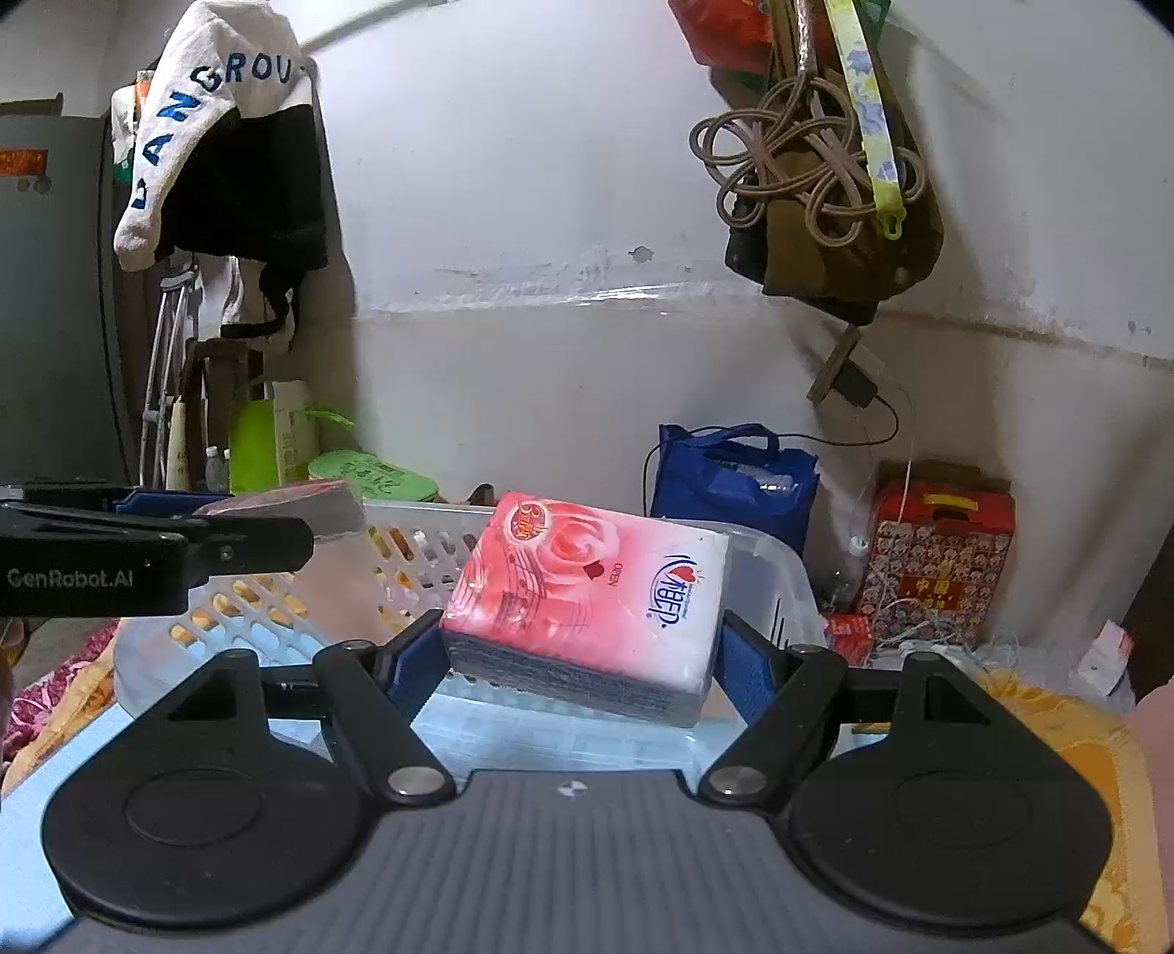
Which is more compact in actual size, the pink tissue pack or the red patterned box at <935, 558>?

The pink tissue pack.

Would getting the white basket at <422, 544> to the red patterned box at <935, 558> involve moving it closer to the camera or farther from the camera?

Farther.

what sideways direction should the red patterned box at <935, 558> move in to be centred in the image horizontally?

Left.

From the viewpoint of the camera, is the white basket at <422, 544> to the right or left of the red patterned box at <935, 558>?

Left.

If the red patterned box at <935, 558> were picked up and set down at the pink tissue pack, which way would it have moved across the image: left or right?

Left.

